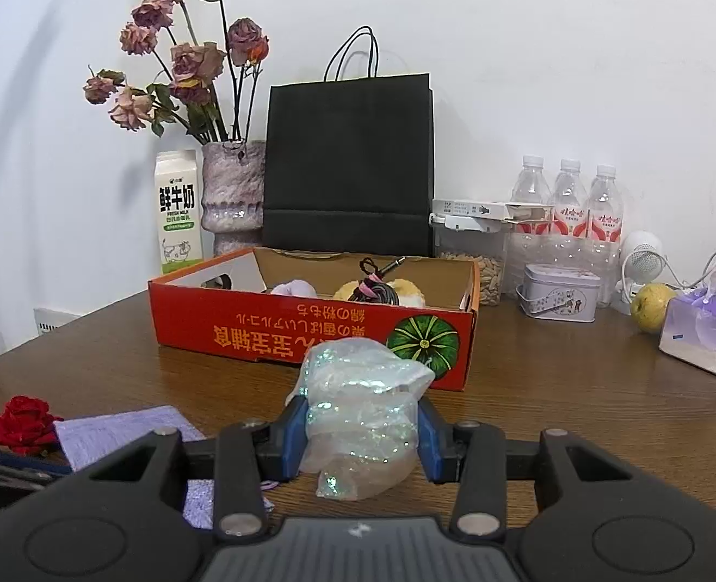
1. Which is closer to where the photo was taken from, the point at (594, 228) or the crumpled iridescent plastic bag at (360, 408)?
the crumpled iridescent plastic bag at (360, 408)
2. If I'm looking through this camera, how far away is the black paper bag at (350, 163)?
about 55.1 cm
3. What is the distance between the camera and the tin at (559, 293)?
about 48.9 cm
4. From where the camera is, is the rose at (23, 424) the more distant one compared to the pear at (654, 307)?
no
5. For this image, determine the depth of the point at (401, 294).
about 40.3 cm
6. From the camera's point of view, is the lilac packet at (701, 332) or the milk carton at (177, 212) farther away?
the milk carton
